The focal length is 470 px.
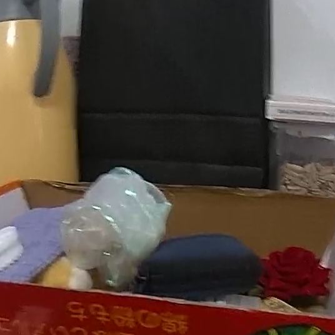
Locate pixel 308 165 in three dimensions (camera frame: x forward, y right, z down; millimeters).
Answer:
(536, 165, -6)

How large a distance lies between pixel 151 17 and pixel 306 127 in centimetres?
24.2

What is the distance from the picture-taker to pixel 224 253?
24.9 cm

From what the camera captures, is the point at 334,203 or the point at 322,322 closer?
the point at 322,322

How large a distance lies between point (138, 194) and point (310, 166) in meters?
0.312

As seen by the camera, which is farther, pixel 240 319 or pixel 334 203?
pixel 334 203

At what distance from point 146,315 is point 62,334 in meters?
0.048

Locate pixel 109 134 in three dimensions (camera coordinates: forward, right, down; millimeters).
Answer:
(622, -77, -46)

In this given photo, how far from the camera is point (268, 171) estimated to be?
0.571 meters

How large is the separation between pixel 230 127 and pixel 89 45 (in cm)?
22.0

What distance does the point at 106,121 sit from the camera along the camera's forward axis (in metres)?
0.620

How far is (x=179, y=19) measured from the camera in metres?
0.572

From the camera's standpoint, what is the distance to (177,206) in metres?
0.426

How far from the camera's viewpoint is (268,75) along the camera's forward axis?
561mm

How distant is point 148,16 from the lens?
58.6cm

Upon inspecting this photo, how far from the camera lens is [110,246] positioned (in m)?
0.265

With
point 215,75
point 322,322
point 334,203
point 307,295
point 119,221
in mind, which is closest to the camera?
point 322,322

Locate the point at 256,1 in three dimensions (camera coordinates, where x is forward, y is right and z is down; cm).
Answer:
(52.8, 9.9, -20.4)

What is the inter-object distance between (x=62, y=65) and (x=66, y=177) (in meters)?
0.132

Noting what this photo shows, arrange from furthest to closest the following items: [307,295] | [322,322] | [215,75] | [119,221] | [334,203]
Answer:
[215,75]
[334,203]
[307,295]
[119,221]
[322,322]

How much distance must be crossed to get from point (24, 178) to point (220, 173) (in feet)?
0.772

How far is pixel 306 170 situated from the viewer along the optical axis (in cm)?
53.5

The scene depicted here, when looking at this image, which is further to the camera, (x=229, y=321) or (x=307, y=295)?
(x=307, y=295)
